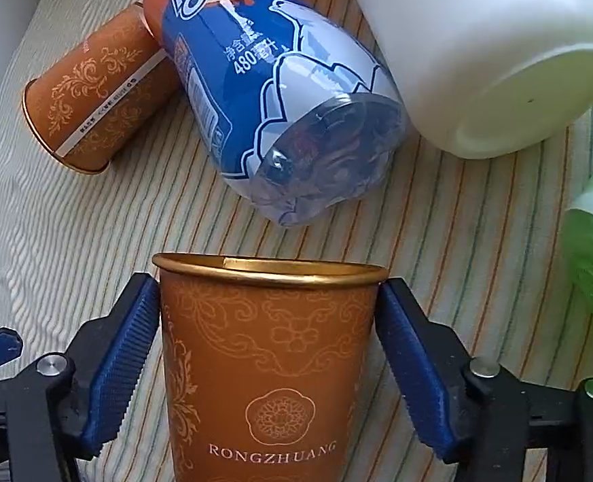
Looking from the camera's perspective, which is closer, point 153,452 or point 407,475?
point 407,475

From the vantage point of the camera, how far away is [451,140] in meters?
0.118

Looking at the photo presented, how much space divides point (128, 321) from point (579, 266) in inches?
4.67

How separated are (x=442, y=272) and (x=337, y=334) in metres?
0.056

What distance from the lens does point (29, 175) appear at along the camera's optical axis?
30.6 centimetres

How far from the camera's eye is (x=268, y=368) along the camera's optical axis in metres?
0.096

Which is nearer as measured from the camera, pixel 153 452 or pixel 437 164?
pixel 437 164

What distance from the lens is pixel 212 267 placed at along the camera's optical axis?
9.6cm

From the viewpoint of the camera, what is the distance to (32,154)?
1.018ft

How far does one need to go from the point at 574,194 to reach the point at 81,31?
1.278ft

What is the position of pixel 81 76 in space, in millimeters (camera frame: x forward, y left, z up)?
(184, 111, 82)

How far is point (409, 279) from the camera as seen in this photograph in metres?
0.144

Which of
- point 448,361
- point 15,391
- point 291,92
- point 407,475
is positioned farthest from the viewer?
point 407,475

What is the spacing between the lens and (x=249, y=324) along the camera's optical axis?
0.309ft

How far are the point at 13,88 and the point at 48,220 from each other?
0.236 m

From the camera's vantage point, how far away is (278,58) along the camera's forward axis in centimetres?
10.9

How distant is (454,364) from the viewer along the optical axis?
84mm

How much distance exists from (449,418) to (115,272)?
0.652 feet

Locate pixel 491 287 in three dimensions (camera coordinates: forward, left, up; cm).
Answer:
(12.9, -6.5, -1.7)

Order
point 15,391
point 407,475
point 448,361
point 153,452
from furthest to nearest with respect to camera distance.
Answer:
point 153,452
point 407,475
point 448,361
point 15,391

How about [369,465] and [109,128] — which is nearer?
[369,465]

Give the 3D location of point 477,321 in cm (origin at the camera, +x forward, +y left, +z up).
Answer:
(12.9, -6.0, -2.8)

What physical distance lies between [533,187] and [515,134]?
0.073 ft
